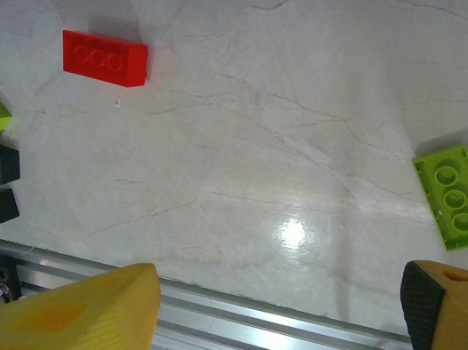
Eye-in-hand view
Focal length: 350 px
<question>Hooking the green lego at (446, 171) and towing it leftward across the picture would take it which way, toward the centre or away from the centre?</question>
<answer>toward the centre</answer>
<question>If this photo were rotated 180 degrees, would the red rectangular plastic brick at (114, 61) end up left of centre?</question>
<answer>no</answer>
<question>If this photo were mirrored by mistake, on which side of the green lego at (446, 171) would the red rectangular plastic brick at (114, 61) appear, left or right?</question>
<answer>right</answer>
